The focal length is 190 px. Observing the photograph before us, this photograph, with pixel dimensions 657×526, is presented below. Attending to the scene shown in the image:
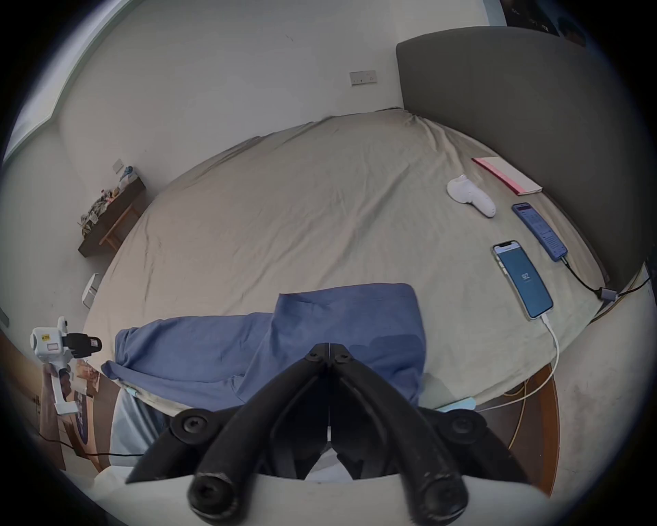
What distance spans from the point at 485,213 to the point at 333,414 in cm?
43.0

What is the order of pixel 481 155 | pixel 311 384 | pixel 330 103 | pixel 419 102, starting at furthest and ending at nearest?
pixel 330 103 → pixel 419 102 → pixel 481 155 → pixel 311 384

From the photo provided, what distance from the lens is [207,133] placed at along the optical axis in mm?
1048

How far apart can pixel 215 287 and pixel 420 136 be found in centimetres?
85.3

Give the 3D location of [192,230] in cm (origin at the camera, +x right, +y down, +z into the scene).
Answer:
(-43.9, -10.4, 52.2)

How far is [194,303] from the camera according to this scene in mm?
334

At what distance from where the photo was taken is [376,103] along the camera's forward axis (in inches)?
40.66

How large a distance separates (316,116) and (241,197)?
0.991 metres

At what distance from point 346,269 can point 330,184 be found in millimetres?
279

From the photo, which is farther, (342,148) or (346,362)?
(342,148)

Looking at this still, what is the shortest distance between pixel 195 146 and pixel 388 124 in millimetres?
1386

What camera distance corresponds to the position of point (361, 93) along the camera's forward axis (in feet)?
3.207

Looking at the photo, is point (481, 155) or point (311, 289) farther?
point (481, 155)

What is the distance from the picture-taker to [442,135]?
1.922ft

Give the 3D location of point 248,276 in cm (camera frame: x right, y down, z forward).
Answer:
(-15.1, 2.4, 34.6)

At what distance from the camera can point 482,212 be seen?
12.29 inches

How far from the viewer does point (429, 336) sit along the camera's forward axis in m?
0.216

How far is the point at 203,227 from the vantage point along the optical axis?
51.3cm

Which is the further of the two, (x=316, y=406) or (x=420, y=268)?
(x=420, y=268)

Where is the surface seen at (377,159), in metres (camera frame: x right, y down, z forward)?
(0.149, -0.316, 0.530)

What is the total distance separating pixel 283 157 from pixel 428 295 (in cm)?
74.9

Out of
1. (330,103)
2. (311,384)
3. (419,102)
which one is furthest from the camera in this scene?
(330,103)

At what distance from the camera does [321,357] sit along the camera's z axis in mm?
91
